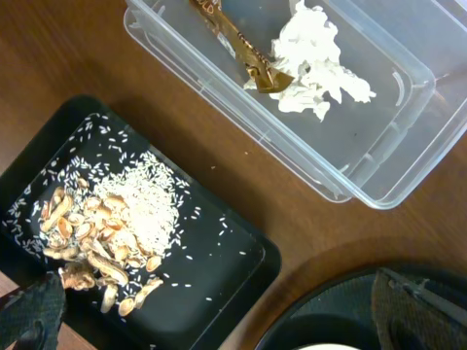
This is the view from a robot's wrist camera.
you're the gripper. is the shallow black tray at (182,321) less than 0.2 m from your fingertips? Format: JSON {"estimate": false}
